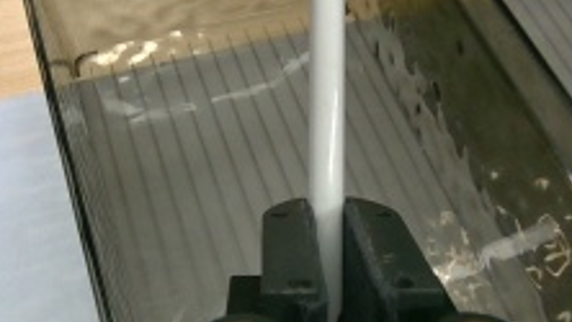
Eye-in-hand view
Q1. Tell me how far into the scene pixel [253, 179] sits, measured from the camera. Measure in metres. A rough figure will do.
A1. 0.26 m

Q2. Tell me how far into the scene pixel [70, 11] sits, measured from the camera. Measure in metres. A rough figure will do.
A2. 0.26 m

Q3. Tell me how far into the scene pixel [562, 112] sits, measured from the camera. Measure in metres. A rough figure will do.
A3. 0.20 m

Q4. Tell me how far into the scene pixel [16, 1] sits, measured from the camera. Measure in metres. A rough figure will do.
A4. 0.33 m

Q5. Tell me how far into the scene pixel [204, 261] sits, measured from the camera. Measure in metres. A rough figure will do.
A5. 0.23 m

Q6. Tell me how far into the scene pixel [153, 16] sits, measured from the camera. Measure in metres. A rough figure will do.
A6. 0.28 m

